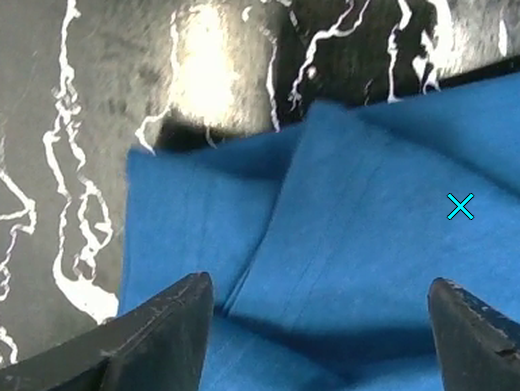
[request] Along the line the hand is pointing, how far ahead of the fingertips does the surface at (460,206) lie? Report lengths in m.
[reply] 0.039 metres.
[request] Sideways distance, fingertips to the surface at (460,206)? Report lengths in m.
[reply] 0.047 metres to the right.
